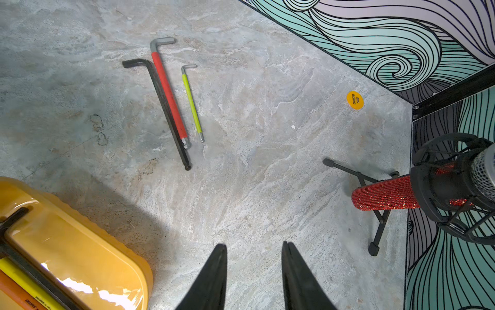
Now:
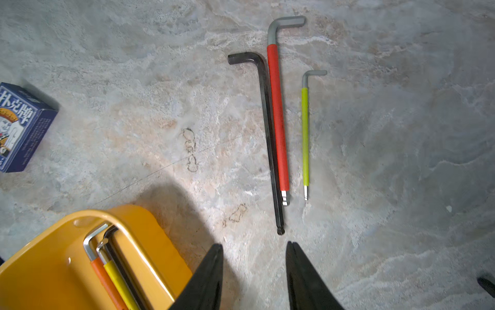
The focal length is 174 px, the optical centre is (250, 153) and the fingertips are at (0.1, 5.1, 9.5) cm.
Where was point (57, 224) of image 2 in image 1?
out of view
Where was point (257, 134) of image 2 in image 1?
[155, 108]
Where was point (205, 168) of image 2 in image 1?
[115, 140]
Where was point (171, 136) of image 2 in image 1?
[79, 123]
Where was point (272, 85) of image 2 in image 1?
[160, 76]
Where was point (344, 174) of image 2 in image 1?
[225, 121]
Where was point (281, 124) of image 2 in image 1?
[173, 98]
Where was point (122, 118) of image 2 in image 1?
[23, 118]
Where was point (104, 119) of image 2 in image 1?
[2, 121]
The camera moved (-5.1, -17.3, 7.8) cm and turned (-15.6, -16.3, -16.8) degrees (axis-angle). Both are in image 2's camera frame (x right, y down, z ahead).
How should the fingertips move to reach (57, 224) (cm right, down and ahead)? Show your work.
In image 1: out of view, so can't triangulate
Depth ≈ 17.2 cm
Right of the camera ≈ -19.2 cm
Down from the camera ≈ 6.5 cm
Offset = (right, down, depth) − fingertips = (-19.2, 6.5, 17.2) − (0.1, 5.1, 9.5) = (-19.3, 1.4, 7.7) cm
Would the fingertips close on that exact spot? no
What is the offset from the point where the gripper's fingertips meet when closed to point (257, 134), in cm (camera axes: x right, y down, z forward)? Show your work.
In image 1: (155, 108)
Lens distortion: small
With the camera's turn undone = (155, 108) rotated by (15.6, 16.3, 16.8) degrees = (227, 40)
Parallax in y = 40 − 134 = -94 px
Pixels from centre = 40 − 153 = -113 px
Depth = (focal length × move down − pixels from centre × move ahead) ÷ parallax = (174 × (-17.3) − (-113) × 7.8) ÷ (-94) = (-3010.2 − (-881.4)) ÷ (-94) = -2128.8 ÷ (-94) = 22.6 cm
Right of the camera ≈ 0.9 cm
Down from the camera ≈ -2.3 cm
Offset = (right, down, depth) − fingertips = (0.9, -2.3, 22.6) − (0.1, 5.1, 9.5) = (0.8, -7.4, 13.1) cm
Would the fingertips close on that exact spot? no
